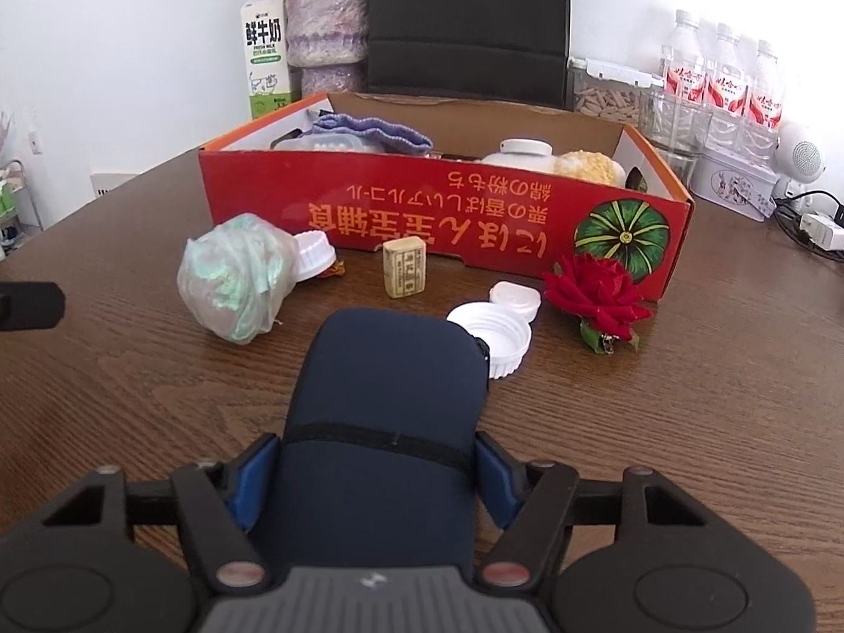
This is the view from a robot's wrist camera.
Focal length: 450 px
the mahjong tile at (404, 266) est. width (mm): 25
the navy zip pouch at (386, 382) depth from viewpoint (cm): 13.6
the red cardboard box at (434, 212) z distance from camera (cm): 26.7
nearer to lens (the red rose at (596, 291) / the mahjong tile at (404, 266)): red rose
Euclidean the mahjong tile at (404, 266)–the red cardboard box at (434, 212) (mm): 45
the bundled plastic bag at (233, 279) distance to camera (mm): 213
